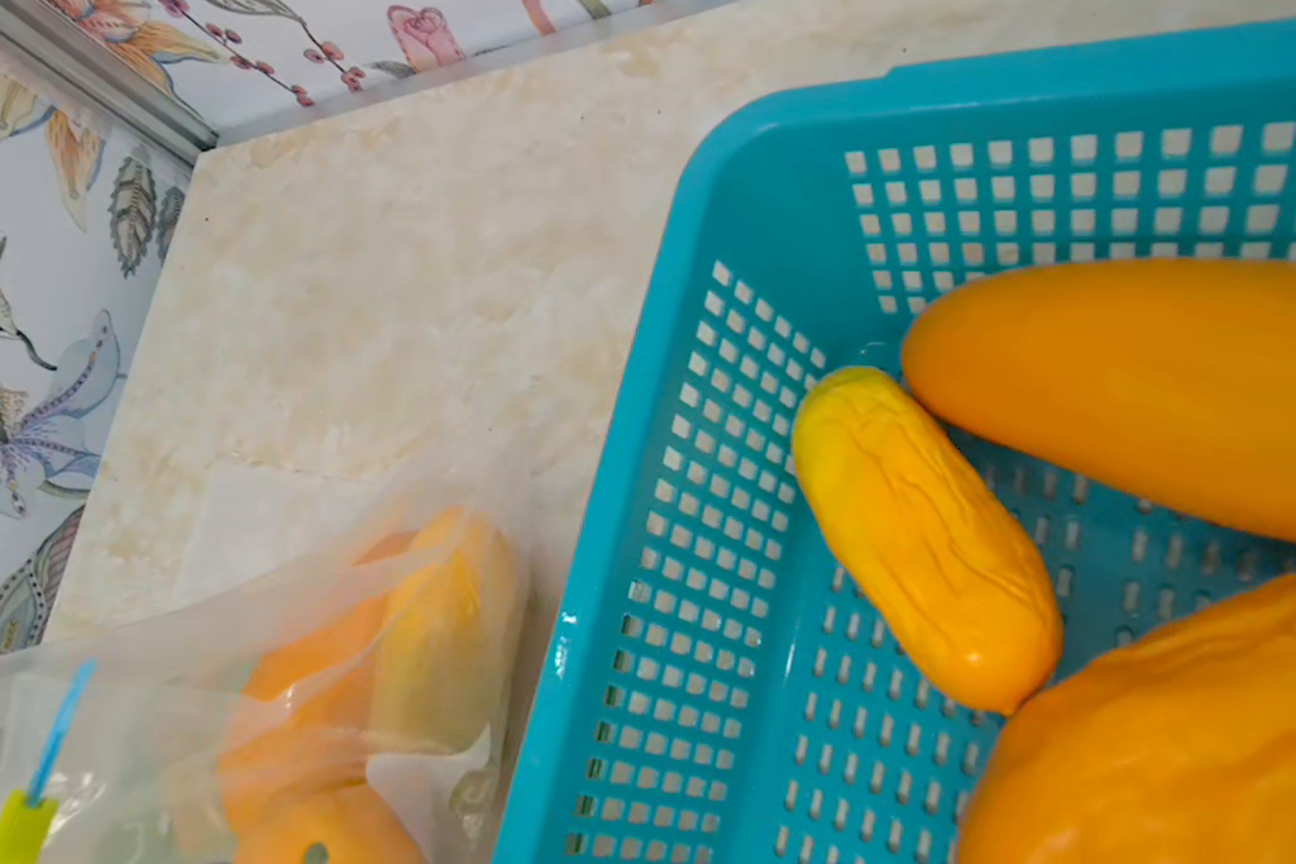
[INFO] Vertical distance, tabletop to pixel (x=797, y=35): 0 cm
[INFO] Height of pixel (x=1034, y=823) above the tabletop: 5 cm
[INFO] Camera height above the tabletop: 33 cm
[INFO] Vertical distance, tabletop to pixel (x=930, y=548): 6 cm
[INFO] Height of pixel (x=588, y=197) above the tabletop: 0 cm
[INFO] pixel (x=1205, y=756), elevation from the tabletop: 6 cm
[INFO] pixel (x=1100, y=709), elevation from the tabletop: 6 cm
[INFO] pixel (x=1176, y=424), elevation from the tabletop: 6 cm
